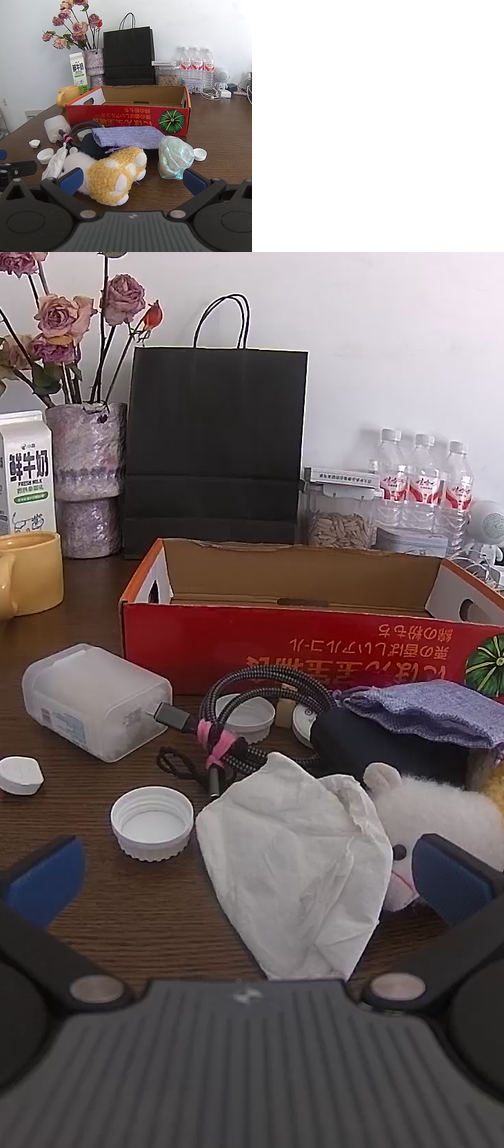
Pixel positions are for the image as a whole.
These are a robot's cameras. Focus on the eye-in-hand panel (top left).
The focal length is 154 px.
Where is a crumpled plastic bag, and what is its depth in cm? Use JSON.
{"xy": [174, 157], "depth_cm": 21.3}
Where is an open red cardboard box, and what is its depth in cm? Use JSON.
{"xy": [127, 118], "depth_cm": 35.6}
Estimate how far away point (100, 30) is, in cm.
73.3
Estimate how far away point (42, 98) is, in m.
1.075
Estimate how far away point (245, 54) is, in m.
0.595
